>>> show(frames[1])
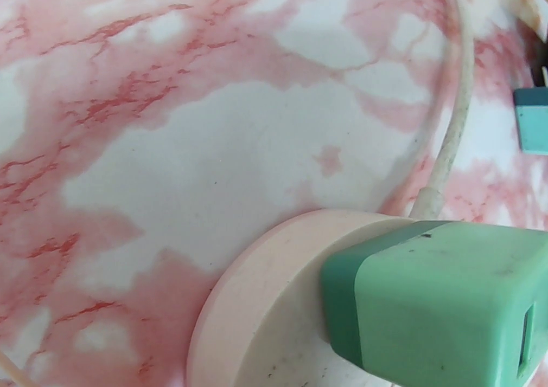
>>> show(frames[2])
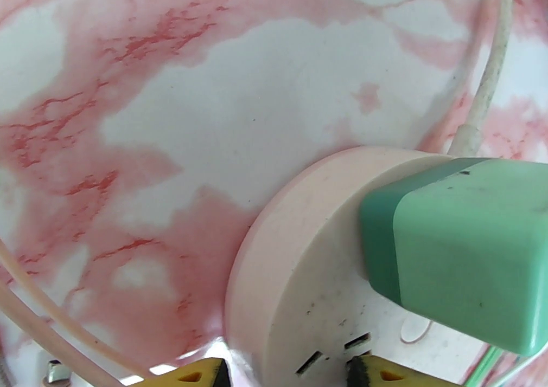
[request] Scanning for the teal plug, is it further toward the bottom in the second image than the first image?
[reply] no
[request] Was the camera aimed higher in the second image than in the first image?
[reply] no
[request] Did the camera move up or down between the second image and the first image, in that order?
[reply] up
